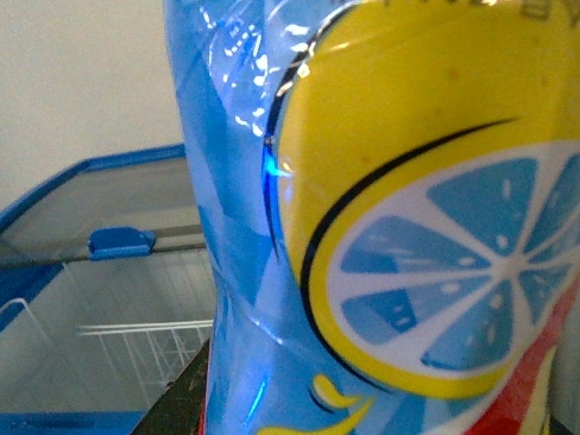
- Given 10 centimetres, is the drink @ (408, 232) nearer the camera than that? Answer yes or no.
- Yes.
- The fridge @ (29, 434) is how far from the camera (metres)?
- About 0.402 metres.
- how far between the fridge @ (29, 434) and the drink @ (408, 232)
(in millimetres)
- About 458 millimetres.
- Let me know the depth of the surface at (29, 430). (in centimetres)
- About 40.4 centimetres.
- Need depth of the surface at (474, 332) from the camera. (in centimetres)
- About 6.2 centimetres.
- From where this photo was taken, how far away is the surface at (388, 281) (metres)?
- About 0.060 metres.
